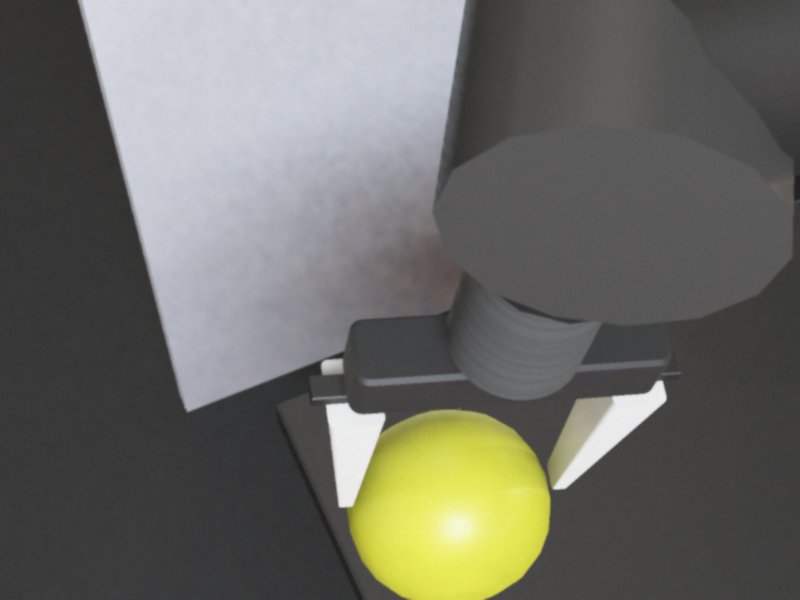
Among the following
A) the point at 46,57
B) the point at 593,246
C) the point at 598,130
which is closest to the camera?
the point at 598,130

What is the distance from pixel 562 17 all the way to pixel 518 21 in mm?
12

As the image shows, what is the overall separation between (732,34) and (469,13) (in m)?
0.077

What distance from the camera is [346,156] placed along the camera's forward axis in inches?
53.64

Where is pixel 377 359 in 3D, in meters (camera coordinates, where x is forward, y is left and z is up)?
(0.522, 0.007, -0.020)

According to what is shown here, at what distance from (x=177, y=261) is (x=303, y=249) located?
129 mm

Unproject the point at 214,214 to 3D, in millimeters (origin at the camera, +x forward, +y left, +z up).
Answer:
(1350, 159, 73)

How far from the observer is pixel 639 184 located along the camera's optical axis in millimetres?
364

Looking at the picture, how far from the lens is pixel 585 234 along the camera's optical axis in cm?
38.5

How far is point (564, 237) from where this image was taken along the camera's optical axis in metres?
0.388

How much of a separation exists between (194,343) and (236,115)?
13.01 inches

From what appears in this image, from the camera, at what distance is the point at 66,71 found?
72.55 inches

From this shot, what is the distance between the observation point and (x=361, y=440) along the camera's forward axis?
0.560 m

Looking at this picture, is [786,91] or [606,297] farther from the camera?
[606,297]

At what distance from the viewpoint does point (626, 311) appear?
1.357ft

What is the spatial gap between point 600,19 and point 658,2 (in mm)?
15

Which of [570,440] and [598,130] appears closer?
[598,130]

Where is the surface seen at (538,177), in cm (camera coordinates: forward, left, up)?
(36.7, -3.2, 2.9)

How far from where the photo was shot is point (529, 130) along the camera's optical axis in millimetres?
354

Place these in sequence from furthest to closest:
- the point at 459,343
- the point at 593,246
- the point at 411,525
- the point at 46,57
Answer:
the point at 46,57 > the point at 411,525 > the point at 459,343 > the point at 593,246

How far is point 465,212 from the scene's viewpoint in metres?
0.384

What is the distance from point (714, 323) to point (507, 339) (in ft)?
1.713

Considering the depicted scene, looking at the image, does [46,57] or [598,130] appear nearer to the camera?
[598,130]
